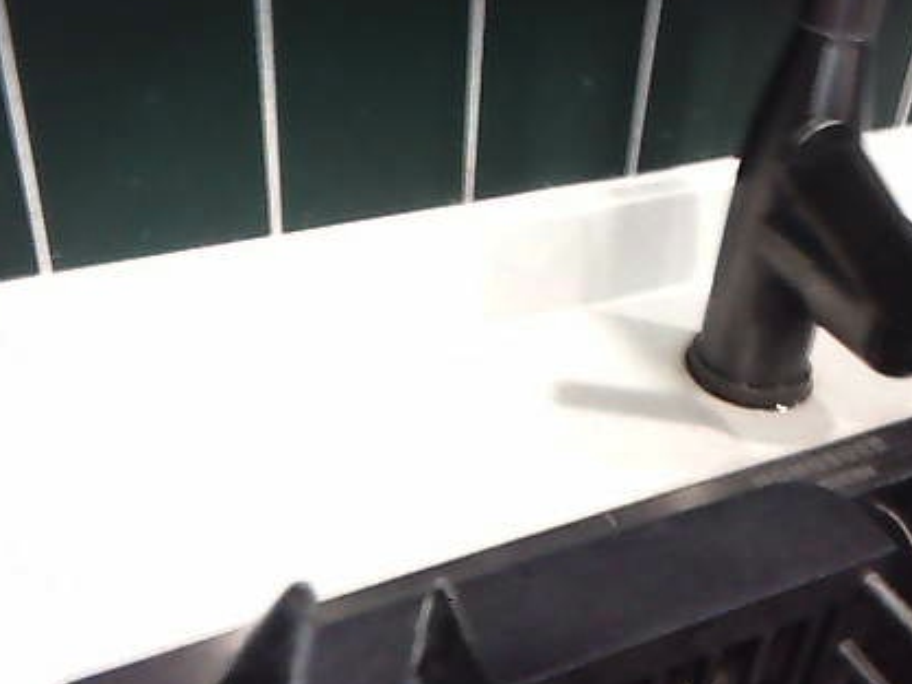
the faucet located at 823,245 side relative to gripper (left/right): right
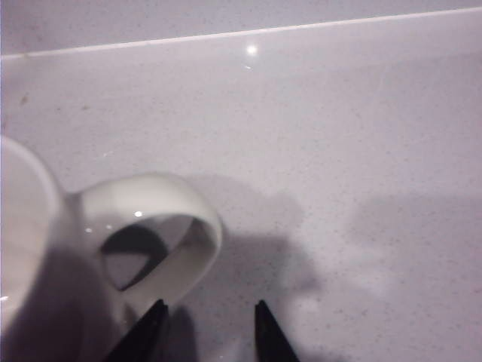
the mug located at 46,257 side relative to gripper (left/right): left
